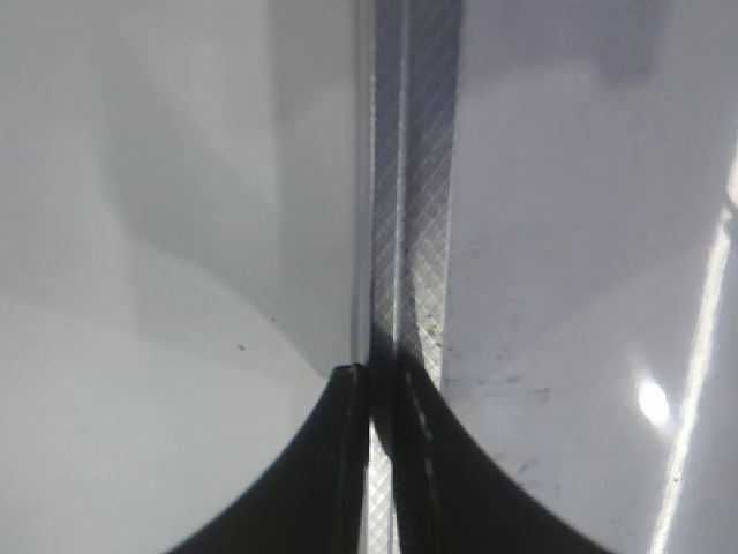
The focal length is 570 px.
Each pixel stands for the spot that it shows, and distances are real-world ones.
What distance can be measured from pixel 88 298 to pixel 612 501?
138 millimetres

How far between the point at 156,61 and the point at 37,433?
83 mm

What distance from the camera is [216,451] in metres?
0.133

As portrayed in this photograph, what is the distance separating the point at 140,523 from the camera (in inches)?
5.38

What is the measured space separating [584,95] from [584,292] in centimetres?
4.3

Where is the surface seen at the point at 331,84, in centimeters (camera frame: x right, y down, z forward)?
(-0.7, -3.3, 10.8)

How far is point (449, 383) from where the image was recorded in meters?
0.129

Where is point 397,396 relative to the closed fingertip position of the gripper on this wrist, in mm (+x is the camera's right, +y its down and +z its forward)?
(2, -10, -17)

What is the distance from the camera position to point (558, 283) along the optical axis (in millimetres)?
125

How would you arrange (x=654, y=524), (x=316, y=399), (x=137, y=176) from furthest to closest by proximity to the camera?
(x=654, y=524) → (x=316, y=399) → (x=137, y=176)

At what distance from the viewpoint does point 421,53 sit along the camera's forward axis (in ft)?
0.342

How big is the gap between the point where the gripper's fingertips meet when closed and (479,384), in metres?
0.026

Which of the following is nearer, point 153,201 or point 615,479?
point 153,201

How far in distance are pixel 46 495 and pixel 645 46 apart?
0.519ft

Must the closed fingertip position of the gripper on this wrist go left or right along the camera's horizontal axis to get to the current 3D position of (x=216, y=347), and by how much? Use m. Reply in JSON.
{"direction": "left", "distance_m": 0.036}

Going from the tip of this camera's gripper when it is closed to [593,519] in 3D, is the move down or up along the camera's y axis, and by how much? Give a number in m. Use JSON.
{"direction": "down", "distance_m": 0.034}

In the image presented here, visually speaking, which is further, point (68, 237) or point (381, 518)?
point (381, 518)

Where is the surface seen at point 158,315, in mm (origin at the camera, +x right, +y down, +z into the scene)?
(-44, 12, 119)

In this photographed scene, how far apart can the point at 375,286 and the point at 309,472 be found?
49 mm

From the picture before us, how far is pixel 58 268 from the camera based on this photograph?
0.112 m

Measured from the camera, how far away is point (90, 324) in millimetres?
117

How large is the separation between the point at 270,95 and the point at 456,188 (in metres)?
0.040

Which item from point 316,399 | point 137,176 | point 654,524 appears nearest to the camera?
point 137,176

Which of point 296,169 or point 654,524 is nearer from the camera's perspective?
point 296,169

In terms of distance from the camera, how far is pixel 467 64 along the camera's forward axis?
0.106m

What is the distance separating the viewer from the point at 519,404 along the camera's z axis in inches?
5.30

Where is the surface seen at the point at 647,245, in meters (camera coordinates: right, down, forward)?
(0.061, -0.003, 0.125)
